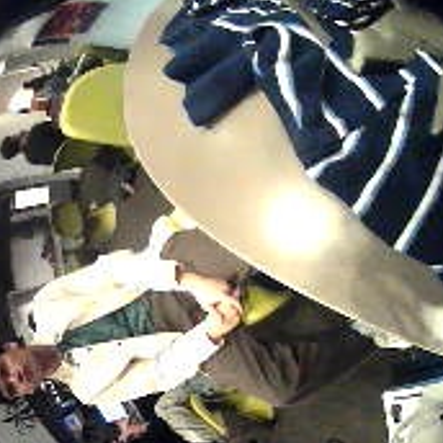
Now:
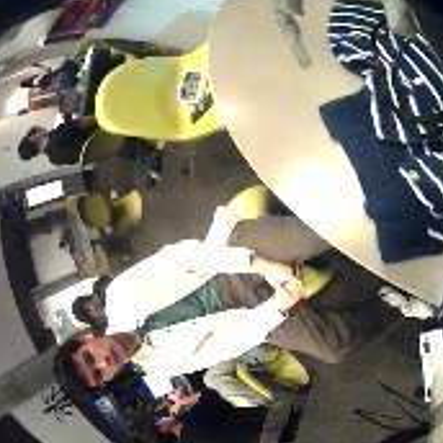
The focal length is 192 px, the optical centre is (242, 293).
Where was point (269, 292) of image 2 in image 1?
[202, 314]
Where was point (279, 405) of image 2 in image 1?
[235, 442]
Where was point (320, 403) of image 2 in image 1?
[287, 439]
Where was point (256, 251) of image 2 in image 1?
[188, 266]
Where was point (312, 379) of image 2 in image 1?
[278, 415]
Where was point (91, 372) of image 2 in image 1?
[4, 385]
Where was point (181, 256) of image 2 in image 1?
[112, 267]
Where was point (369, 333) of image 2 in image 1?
[328, 372]
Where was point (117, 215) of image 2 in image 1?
[91, 225]
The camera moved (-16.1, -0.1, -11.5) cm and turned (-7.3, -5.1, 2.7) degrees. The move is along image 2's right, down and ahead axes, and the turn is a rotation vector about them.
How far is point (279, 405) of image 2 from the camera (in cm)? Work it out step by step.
Same point in image 1: (235, 442)
Lens distortion: too large to triangulate
Estimated depth ≈ 111.6 cm
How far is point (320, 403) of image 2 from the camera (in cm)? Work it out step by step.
Same point in image 1: (287, 439)
Lens distortion: too large to triangulate
Estimated depth ≈ 136.7 cm
